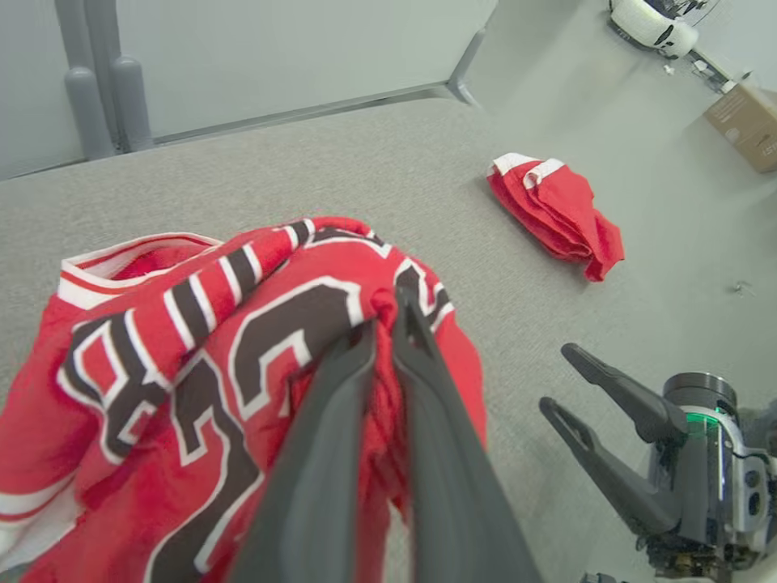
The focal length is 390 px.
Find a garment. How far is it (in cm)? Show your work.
Pixel: (545, 195)
Endpoints: (506, 154), (615, 263)
Span in the image = sqrt((615 - 506)**2 + (263 - 154)**2) = 154 px
Physical span ~ 16.4 cm
Depth = focal length * physical span / span in the image = 390 * 16.4 / 154 = 41.5 cm
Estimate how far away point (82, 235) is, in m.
0.250
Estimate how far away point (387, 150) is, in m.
0.418
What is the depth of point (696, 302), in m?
1.282
